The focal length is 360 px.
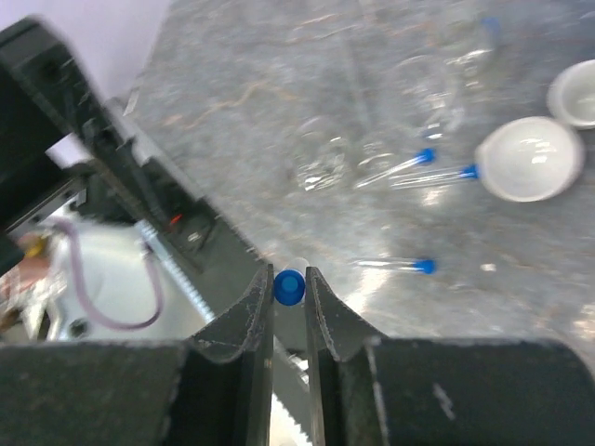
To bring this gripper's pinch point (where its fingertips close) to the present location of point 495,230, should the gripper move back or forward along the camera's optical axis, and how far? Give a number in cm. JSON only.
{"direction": "forward", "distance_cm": 15.8}

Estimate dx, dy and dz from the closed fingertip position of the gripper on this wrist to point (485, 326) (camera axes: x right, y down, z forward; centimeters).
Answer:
(16.4, 6.7, 15.8)

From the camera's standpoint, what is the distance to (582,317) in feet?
0.886

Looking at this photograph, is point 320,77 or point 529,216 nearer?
point 529,216

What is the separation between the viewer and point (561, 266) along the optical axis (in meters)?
0.279

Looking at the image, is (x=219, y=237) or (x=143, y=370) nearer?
(x=143, y=370)

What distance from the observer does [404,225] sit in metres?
0.354

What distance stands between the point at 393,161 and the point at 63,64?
0.289m

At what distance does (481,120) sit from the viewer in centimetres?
31.9

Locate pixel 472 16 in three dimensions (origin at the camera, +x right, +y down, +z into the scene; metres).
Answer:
(0.162, -0.190, 0.328)

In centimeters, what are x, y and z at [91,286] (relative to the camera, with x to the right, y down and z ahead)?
(-40.4, 12.4, 71.3)

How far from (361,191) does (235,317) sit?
309mm

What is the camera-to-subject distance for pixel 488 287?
308mm

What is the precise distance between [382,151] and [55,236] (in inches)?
31.19

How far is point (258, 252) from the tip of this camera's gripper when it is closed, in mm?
316

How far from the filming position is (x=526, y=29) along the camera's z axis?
0.303m

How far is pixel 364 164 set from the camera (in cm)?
38.2

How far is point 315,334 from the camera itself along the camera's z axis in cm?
8.5

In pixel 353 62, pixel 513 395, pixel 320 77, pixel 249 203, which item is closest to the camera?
pixel 513 395

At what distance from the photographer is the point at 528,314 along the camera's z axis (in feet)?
0.950

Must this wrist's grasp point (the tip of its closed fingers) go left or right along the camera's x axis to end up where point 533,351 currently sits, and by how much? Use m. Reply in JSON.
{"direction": "right", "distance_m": 0.025}

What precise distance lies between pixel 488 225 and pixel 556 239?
0.049m

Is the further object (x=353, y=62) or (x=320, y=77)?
(x=320, y=77)

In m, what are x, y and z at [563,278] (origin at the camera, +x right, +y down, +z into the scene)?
(0.207, 0.042, 0.278)

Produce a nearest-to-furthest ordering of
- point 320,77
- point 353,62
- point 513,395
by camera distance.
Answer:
1. point 513,395
2. point 353,62
3. point 320,77

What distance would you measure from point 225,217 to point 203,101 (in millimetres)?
187

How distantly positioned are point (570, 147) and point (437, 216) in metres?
0.113
